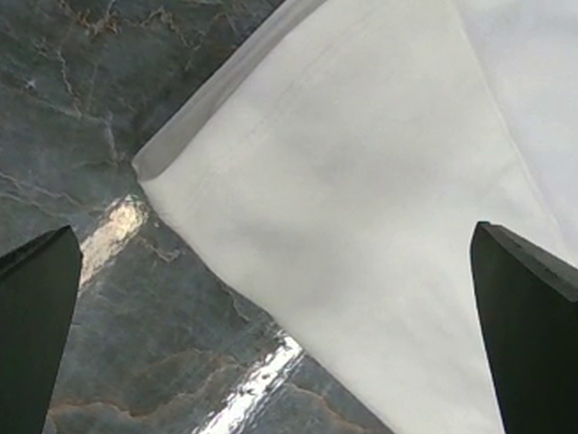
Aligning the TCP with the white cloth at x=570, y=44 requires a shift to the right.
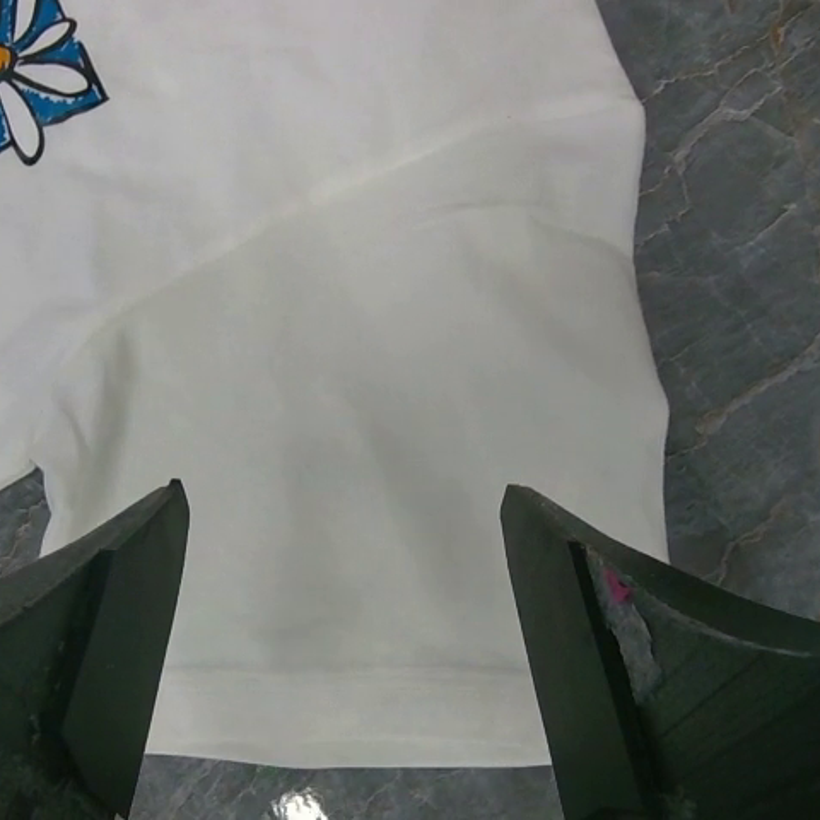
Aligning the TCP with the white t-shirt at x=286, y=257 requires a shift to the left.
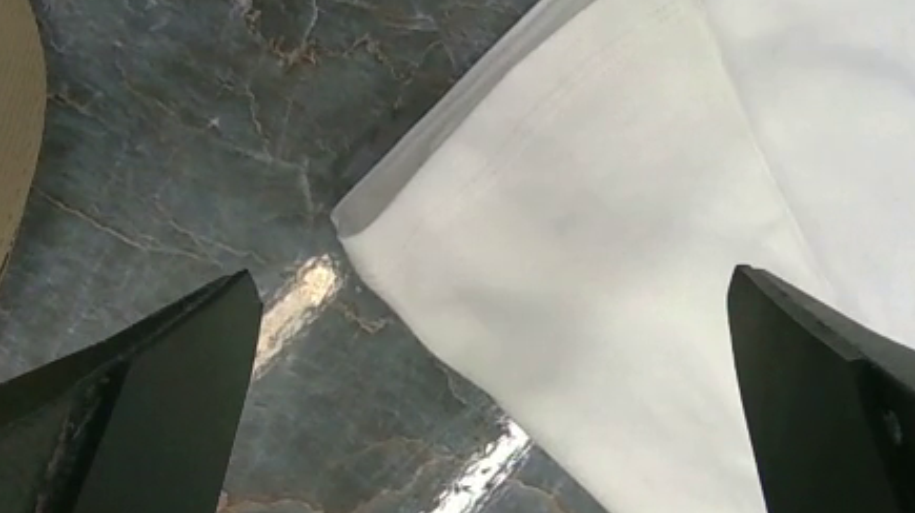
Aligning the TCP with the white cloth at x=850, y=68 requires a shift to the right.
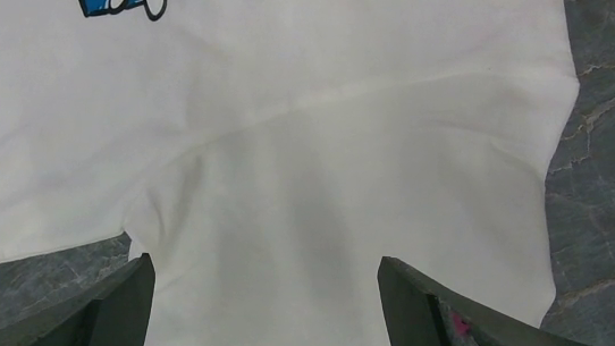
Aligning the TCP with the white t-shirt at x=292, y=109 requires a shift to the right.
